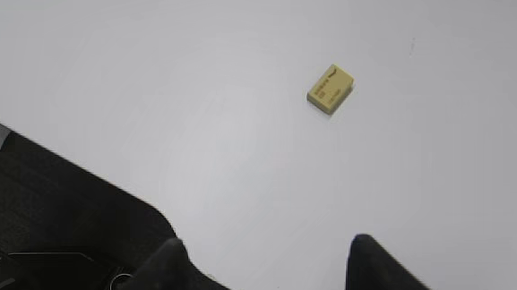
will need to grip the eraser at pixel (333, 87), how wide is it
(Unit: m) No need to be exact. 0.03 m
